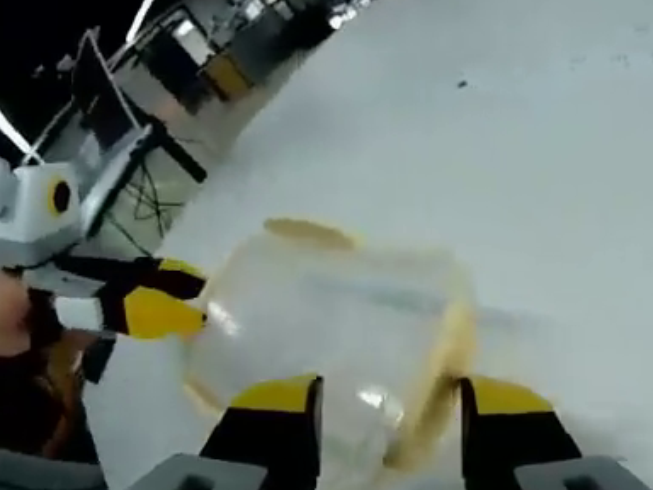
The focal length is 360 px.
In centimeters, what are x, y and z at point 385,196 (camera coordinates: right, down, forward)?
(4.8, -4.0, 29.4)

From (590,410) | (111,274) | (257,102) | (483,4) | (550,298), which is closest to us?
(590,410)

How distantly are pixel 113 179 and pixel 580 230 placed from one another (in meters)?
0.697

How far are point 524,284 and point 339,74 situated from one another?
50.8 cm

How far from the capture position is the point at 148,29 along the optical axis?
4.658 metres

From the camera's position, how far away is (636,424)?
0.098m

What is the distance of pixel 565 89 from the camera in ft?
0.754

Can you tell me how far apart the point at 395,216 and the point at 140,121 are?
0.571 m

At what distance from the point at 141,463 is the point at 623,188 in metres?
0.481

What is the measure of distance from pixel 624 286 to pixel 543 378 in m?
0.064

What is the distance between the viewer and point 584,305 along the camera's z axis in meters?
0.146

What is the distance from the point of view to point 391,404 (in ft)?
0.599

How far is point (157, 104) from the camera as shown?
16.361 feet

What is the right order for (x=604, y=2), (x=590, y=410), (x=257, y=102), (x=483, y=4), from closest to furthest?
(x=590, y=410), (x=604, y=2), (x=483, y=4), (x=257, y=102)

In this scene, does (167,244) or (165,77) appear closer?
(167,244)

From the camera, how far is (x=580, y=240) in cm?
16.5

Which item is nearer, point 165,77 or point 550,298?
point 550,298

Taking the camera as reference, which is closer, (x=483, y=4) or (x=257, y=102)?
(x=483, y=4)

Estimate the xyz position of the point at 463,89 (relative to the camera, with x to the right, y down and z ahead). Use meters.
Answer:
(0.134, -0.157, 0.318)

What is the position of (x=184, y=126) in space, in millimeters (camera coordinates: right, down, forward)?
(-2198, -1718, 4945)

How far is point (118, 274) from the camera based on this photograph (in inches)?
9.32

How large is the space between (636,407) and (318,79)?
2.174ft

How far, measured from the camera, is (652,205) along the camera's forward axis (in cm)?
14.1
